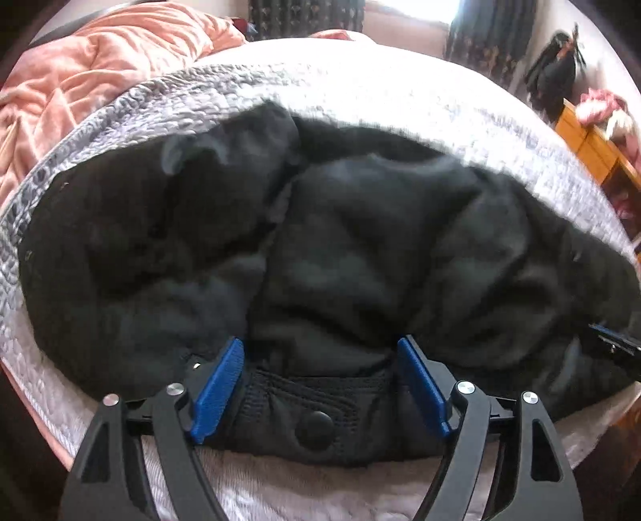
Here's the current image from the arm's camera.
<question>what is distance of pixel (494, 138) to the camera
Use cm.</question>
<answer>28.7</answer>
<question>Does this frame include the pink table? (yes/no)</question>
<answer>no</answer>
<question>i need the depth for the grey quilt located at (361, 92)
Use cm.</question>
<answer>31.2</answer>
